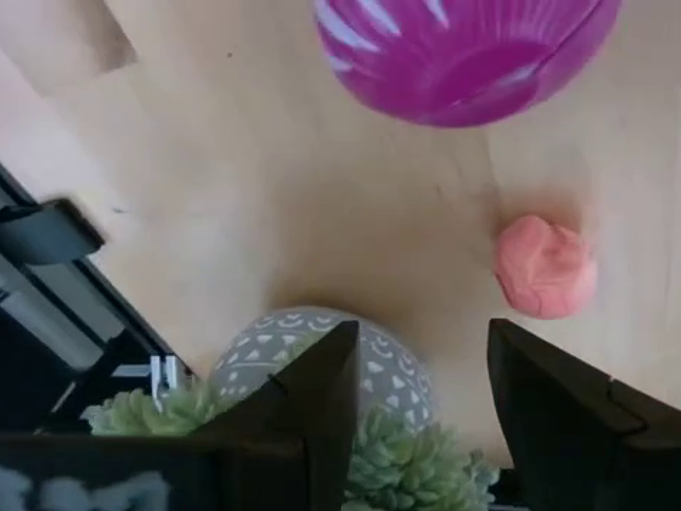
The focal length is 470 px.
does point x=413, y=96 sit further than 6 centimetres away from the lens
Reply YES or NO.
YES
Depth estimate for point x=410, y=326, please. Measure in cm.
The camera is 19.2 centimetres from point x=410, y=326.
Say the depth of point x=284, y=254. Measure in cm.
Close to 18.3 centimetres.
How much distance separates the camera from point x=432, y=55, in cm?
Close to 7.2 centimetres.
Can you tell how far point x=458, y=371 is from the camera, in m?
Close to 0.205 metres.
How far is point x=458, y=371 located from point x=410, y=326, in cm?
It comes to 3.5 centimetres.
